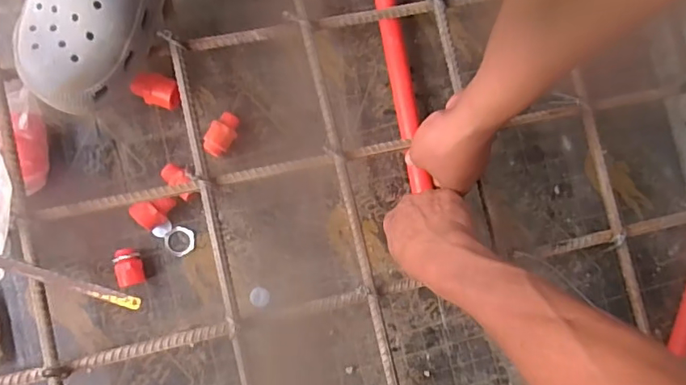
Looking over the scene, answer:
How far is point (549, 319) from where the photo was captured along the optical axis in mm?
342

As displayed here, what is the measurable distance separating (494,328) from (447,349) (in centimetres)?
22.9

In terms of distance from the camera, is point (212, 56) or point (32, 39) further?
point (212, 56)

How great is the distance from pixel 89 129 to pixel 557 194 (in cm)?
55.4

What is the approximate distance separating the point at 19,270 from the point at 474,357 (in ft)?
1.604

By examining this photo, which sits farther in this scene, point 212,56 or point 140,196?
point 212,56

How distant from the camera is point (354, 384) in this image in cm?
58.4

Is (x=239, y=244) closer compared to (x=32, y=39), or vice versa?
(x=32, y=39)

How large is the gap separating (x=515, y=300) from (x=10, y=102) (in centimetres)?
53.3

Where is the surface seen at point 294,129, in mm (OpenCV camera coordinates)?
(-56, -74, 610)

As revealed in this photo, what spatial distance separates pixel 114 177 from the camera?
602 millimetres

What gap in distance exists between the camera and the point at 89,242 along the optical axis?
1.931 ft

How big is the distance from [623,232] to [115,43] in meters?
0.557

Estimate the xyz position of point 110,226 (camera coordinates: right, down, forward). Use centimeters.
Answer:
(-25.7, 3.8, 59.1)

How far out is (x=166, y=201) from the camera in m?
0.576

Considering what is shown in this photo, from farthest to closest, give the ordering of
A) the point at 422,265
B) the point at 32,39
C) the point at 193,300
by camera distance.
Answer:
1. the point at 193,300
2. the point at 32,39
3. the point at 422,265

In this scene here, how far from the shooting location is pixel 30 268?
0.526m

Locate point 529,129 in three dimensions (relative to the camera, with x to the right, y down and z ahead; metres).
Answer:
(0.234, -0.079, 0.627)

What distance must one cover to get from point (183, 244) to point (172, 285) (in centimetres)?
4.8

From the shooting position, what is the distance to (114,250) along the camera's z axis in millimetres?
593

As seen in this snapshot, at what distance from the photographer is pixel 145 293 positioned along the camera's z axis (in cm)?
59.3

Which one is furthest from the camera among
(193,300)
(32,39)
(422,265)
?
(193,300)

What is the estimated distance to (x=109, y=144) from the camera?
60.7cm
